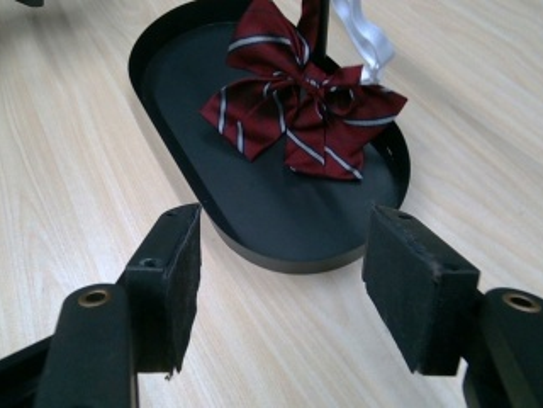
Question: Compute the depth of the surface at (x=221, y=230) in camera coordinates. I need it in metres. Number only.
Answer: 0.250

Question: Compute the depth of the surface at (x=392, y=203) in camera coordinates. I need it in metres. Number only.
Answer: 0.280

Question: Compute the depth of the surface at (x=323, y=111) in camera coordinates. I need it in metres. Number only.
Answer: 0.279

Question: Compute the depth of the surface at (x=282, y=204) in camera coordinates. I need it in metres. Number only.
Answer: 0.285

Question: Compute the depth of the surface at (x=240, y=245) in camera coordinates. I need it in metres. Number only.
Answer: 0.245

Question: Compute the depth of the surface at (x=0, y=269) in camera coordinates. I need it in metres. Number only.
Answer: 0.274

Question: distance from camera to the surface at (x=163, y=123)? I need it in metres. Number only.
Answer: 0.329

